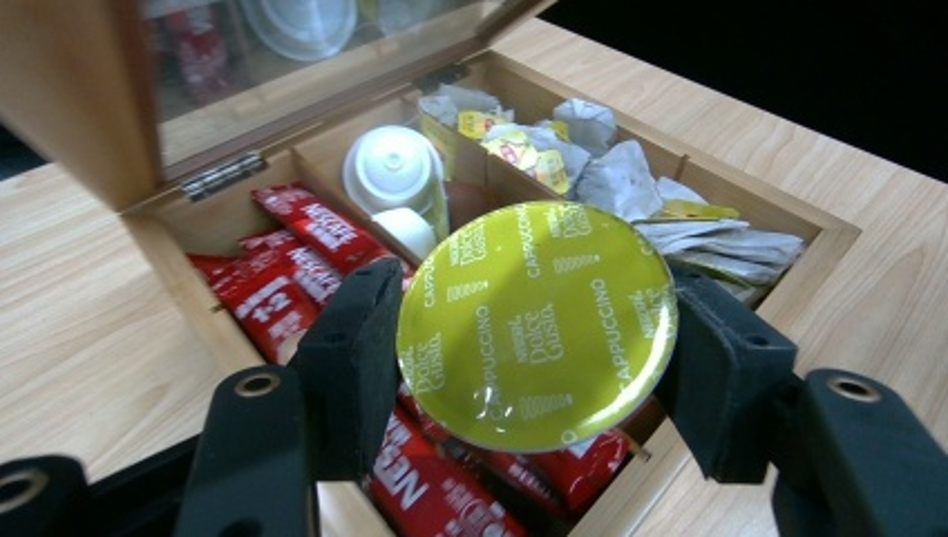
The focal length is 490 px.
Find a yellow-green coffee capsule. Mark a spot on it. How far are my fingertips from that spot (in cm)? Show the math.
Where the fingertips would meet: at (515, 301), depth ≈ 11.4 cm
Yellow-green coffee capsule: at (537, 309), depth ≈ 7.8 cm
Forward = object depth − fingertip depth = 7.8 − 11.4 = -3.6 cm
Right of the fingertips ≈ 0.1 cm
Down from the fingertips ≈ -0.1 cm
Distance = √(forward² + right² + down²) = √((-3.6)² + 0.1² + (-0.1)²) = 3.6 cm
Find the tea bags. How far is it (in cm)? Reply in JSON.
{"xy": [624, 186], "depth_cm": 23.7}
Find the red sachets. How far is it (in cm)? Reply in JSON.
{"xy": [278, 287], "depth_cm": 18.0}
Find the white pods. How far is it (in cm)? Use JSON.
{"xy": [392, 168], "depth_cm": 23.5}
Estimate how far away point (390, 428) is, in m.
0.148
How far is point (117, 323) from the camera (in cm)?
26.3
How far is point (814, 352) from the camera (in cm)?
25.2
